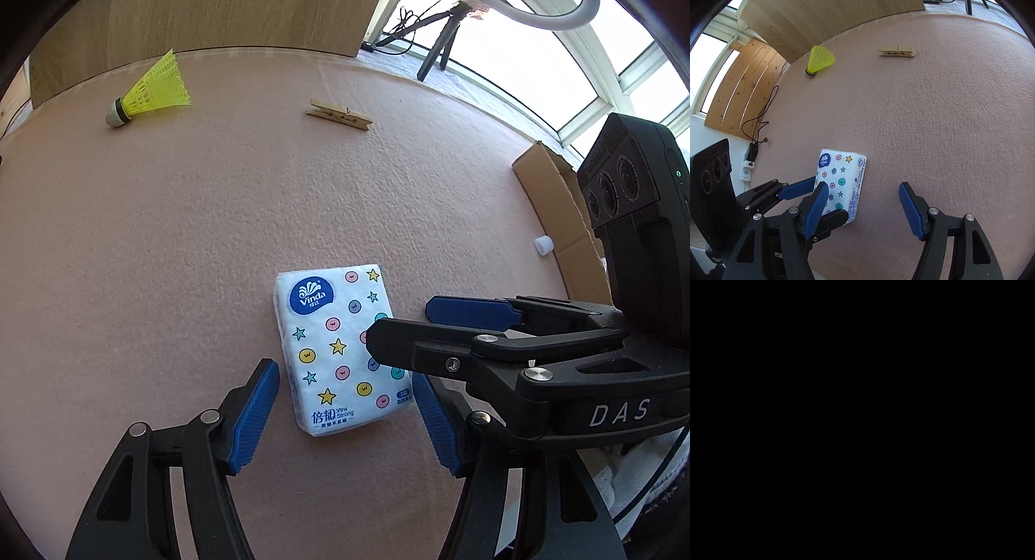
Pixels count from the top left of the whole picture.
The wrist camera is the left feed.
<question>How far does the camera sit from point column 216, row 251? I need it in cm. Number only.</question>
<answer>13.7</answer>
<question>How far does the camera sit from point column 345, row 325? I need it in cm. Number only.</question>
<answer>12.0</answer>
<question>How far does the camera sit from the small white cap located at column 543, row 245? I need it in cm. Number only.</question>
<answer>25.1</answer>
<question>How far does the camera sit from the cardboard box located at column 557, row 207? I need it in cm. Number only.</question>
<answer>25.1</answer>
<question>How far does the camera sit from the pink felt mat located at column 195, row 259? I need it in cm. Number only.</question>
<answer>13.2</answer>
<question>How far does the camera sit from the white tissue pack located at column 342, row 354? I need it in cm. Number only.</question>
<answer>11.6</answer>
